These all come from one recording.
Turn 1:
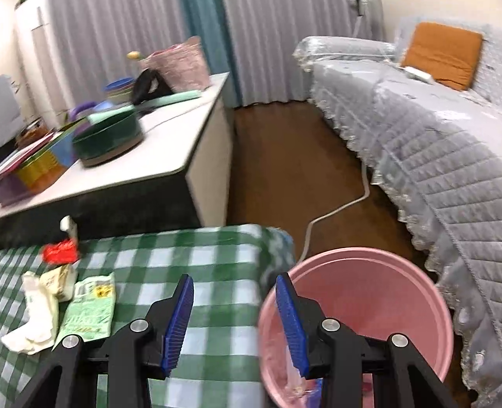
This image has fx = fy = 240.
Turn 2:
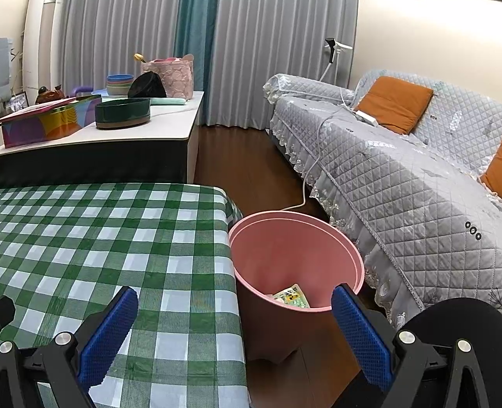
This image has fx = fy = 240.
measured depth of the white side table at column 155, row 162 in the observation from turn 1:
0.312m
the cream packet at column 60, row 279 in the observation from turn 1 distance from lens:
0.248m
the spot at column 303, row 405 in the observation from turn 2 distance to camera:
0.380m
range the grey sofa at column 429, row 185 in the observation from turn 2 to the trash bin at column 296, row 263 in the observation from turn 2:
0.374m
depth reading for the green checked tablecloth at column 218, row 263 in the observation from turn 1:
0.283m
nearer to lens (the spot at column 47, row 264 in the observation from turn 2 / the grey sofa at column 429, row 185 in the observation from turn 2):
The spot at column 47, row 264 in the observation from turn 2
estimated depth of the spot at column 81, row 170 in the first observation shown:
0.359m
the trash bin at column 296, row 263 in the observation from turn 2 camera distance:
0.526m
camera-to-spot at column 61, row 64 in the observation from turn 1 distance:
1.298m
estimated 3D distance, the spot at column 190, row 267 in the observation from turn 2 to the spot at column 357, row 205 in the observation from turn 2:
0.604m
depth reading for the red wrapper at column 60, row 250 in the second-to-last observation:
0.314m
